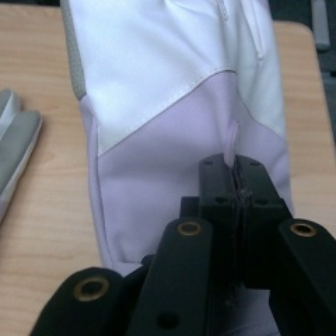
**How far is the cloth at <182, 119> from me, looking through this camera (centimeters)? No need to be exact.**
Close to 12 cm.

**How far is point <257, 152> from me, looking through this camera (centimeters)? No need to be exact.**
Close to 16 cm.

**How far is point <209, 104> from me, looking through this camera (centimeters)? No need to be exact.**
Close to 12 cm.

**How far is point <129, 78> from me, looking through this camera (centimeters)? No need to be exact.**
Close to 12 cm.

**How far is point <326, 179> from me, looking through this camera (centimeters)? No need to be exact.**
Close to 27 cm.

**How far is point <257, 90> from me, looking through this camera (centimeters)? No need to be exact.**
Close to 16 cm.

